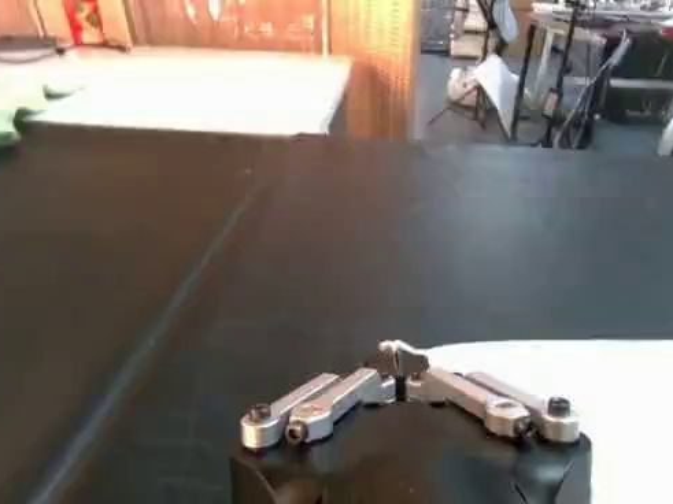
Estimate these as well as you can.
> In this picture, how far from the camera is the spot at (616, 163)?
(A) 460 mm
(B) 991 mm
(A) 460 mm
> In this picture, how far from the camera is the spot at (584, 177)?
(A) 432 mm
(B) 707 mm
(A) 432 mm
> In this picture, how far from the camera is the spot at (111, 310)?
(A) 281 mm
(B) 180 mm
(A) 281 mm
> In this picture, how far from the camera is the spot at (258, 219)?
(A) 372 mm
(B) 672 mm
(A) 372 mm
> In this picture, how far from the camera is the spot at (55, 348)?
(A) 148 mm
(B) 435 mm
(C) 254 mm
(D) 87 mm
(C) 254 mm
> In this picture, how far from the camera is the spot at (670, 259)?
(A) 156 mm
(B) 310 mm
(B) 310 mm
